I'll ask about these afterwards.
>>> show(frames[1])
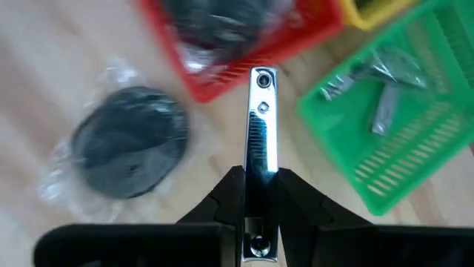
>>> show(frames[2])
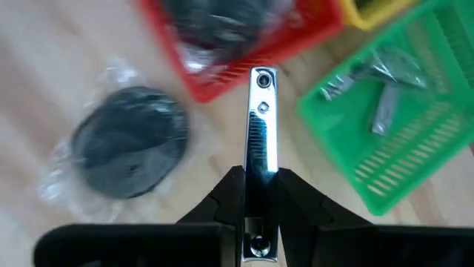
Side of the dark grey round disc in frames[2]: left.
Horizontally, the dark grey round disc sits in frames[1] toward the left.
